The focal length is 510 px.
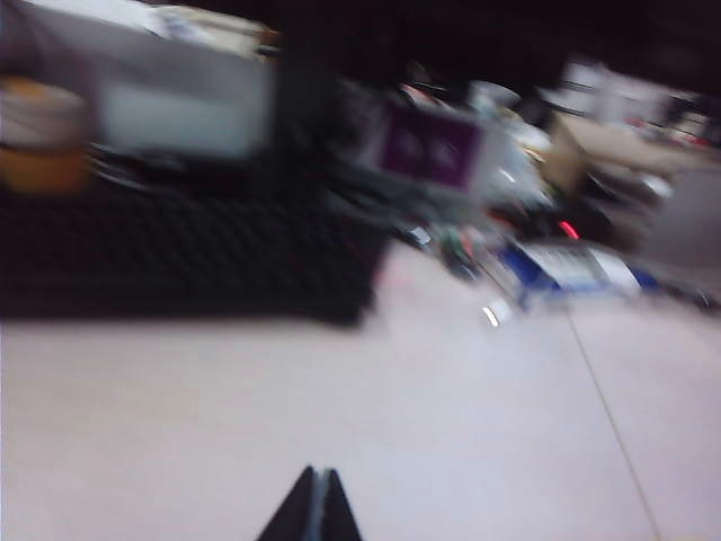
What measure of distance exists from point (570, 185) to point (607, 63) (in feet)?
0.562

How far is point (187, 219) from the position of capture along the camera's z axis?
476 millimetres

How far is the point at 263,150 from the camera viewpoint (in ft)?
1.826

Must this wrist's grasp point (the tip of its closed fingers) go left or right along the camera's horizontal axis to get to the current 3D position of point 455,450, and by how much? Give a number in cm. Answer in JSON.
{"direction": "right", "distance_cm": 7.3}

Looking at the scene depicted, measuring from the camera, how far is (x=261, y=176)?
1.847 feet

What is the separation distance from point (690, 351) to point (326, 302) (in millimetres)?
411

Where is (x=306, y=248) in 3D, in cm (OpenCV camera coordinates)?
(-6.0, -2.2, 48.3)

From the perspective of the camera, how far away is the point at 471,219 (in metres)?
0.642

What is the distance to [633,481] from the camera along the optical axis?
391 mm

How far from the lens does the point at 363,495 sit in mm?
334

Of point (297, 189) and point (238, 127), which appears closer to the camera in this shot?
point (297, 189)

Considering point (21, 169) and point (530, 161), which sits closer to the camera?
point (21, 169)

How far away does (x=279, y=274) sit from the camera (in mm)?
447

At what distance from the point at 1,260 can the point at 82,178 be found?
5.42 inches

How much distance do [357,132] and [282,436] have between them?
1.198 ft

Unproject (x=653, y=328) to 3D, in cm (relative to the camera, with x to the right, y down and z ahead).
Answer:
(32.5, 6.5, 58.9)

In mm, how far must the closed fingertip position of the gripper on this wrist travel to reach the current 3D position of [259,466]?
265

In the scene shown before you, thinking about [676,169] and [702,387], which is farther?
[676,169]

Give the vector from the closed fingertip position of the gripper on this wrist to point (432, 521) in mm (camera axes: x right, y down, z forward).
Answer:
(49, 122, 234)

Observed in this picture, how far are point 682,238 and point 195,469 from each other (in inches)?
23.95

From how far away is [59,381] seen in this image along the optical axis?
0.360m

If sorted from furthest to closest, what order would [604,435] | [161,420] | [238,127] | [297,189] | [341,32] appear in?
1. [238,127]
2. [297,189]
3. [341,32]
4. [604,435]
5. [161,420]

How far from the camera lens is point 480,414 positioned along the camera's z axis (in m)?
0.416

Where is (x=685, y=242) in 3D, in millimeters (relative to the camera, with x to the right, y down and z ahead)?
(391, -36, 638)

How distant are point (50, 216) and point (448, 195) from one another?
1.366 ft

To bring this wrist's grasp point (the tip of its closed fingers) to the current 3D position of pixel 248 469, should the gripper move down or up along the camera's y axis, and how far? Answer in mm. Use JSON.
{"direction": "down", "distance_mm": 90}

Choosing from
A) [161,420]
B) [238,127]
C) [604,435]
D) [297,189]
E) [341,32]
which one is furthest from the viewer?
[238,127]
